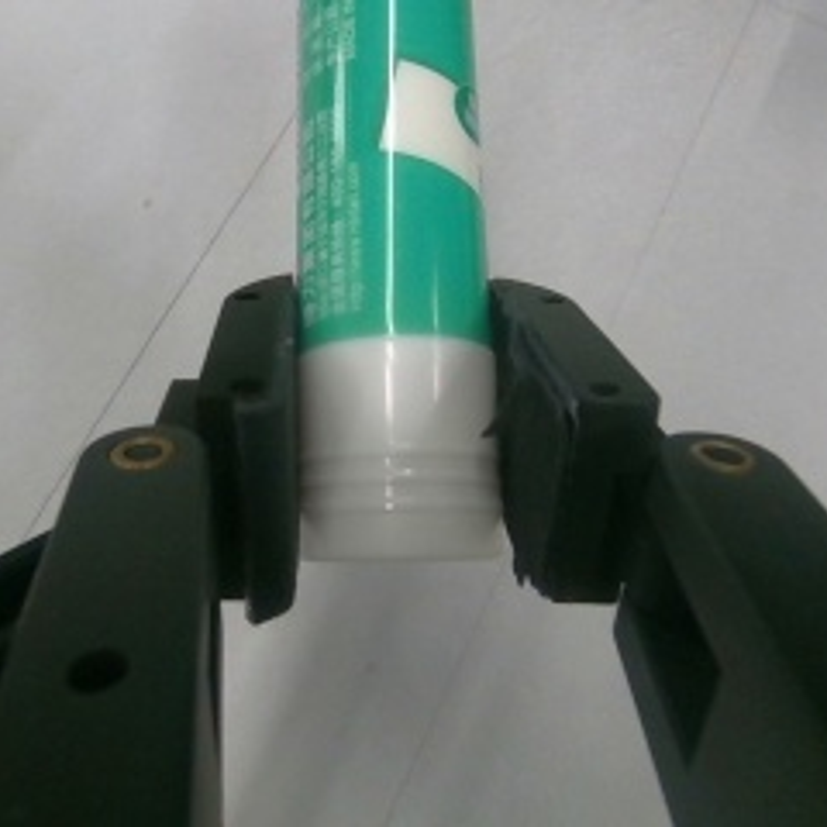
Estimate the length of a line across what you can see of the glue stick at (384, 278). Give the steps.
Physical span ~ 2.0 cm
Endpoints: (302, 280), (484, 277)
Span in pixels = sqrt((484 - 302)**2 + (280 - 277)**2) = 182 px
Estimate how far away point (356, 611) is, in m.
0.155
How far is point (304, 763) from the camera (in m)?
0.147
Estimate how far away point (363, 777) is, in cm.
14.7
